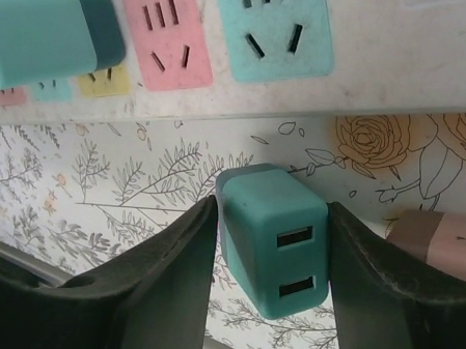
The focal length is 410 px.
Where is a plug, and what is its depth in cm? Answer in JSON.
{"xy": [274, 221], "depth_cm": 12.2}
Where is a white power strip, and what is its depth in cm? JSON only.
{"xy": [442, 11], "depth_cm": 8.6}
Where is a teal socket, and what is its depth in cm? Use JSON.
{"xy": [4, 40], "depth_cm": 11.2}
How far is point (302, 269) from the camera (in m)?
0.13
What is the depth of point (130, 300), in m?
0.06
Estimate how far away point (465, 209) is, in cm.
13.0
